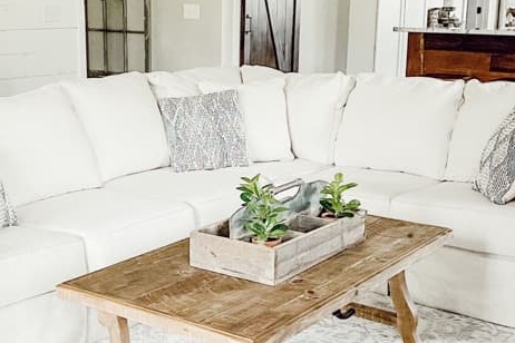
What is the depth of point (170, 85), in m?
4.363
